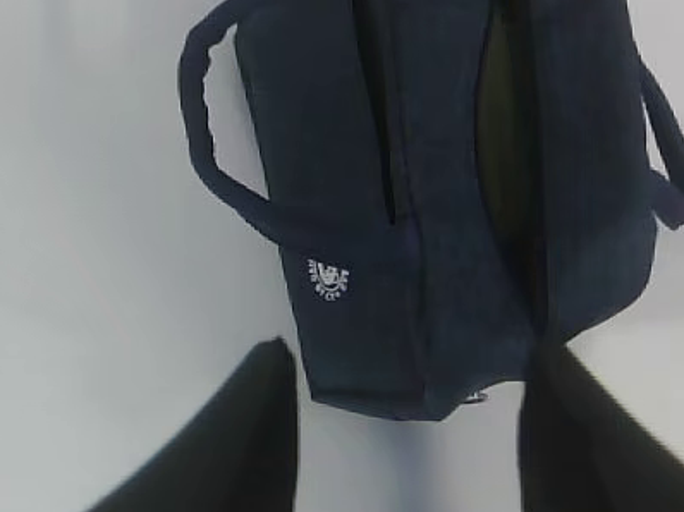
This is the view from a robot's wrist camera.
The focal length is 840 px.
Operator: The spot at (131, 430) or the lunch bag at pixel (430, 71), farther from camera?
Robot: The spot at (131, 430), it's more distant.
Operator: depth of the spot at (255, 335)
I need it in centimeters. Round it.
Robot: I'd say 41 cm.
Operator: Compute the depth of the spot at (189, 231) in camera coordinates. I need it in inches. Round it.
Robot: Roughly 16 in.
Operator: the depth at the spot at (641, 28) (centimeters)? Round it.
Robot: About 50 cm from the camera.
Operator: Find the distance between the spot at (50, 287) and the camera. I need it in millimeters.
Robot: 380 mm, roughly.
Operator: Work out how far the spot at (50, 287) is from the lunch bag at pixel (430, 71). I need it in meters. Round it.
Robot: The distance is about 0.19 m.
